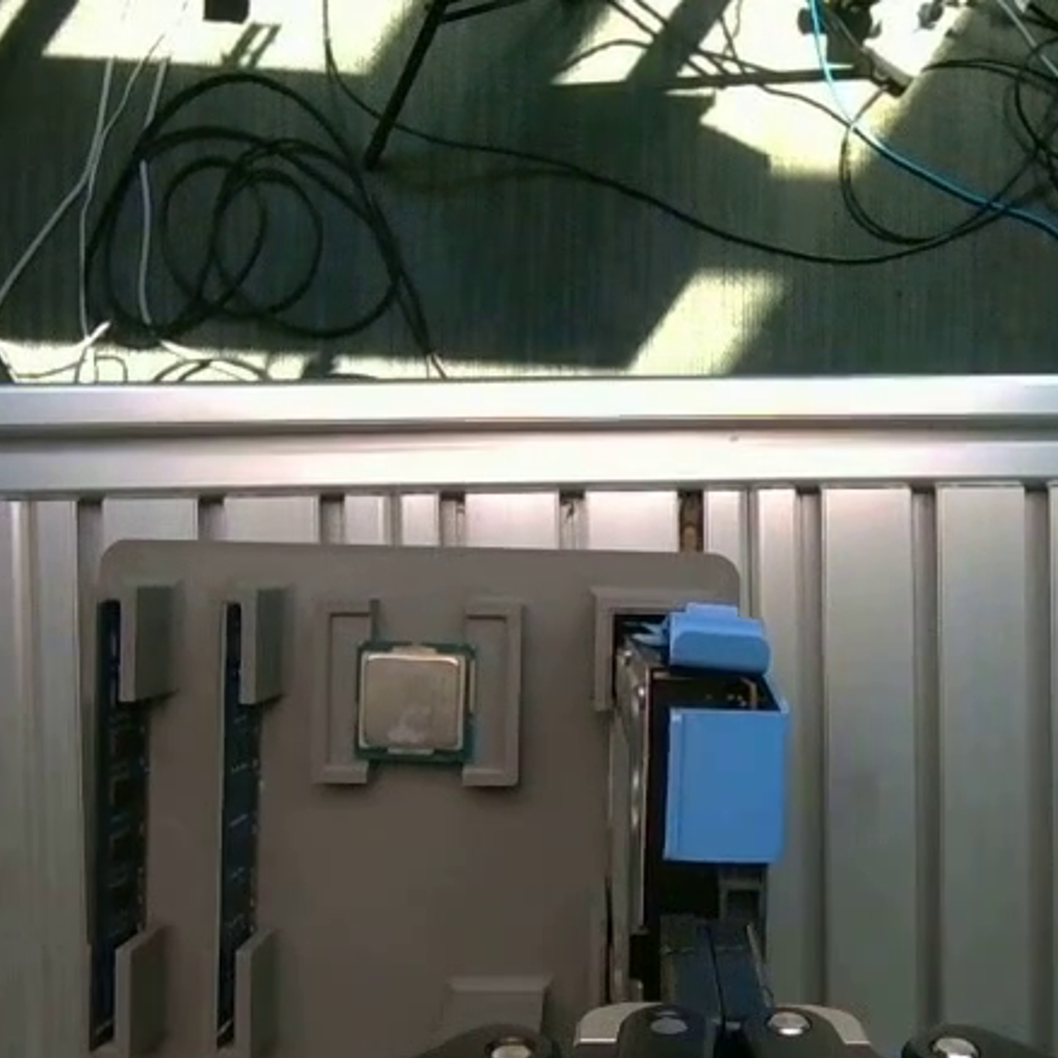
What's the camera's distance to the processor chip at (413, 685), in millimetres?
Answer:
That's 298 mm.
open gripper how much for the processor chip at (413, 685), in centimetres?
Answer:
3.4 cm
